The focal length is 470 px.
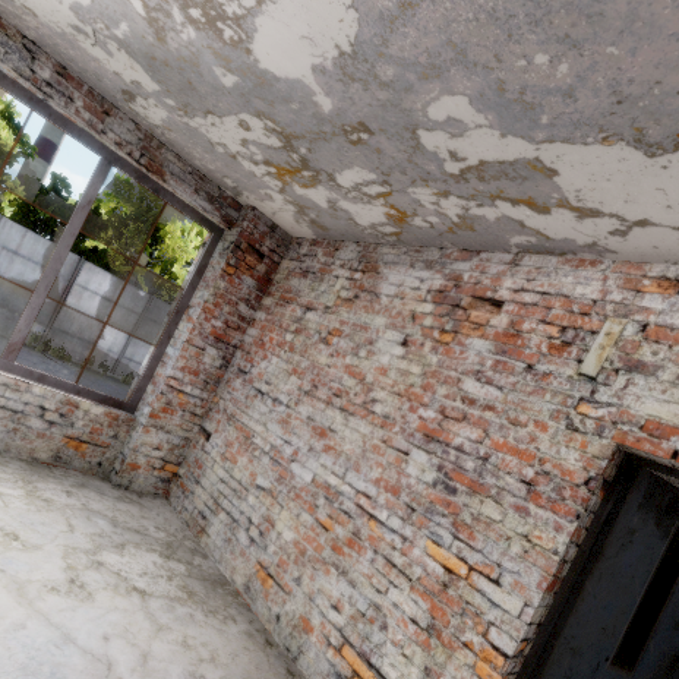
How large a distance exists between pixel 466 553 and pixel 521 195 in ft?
6.66

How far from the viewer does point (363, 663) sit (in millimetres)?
2769

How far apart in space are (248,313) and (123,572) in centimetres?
284

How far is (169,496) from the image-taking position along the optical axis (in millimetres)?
4759

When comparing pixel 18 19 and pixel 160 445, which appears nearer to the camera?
pixel 18 19

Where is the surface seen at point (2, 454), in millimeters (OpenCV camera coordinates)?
(-3062, 1043, 3861)

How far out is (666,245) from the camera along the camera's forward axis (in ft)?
8.60

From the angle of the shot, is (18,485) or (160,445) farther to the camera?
(160,445)

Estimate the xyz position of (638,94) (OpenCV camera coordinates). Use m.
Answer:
(1.05, -0.86, 1.89)

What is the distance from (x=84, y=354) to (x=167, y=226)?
36.2 feet

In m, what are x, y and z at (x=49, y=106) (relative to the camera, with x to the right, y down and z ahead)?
(-2.39, -1.90, 3.78)

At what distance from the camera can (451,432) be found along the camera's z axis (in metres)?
3.10

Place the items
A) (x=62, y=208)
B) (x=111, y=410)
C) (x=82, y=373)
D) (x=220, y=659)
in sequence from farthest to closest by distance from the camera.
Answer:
(x=62, y=208) > (x=82, y=373) > (x=111, y=410) > (x=220, y=659)

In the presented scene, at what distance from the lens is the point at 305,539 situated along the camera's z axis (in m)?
3.44

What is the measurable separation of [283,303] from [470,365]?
7.41 feet

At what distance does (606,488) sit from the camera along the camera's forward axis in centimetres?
261

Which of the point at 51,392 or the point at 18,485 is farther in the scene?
the point at 51,392

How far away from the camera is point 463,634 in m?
2.53

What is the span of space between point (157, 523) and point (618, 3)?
4.50 meters

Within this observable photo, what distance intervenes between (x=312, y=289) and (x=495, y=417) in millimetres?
2303

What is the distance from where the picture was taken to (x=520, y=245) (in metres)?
3.26

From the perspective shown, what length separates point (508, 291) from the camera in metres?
3.29

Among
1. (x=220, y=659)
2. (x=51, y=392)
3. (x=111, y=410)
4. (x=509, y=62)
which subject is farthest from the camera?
(x=111, y=410)
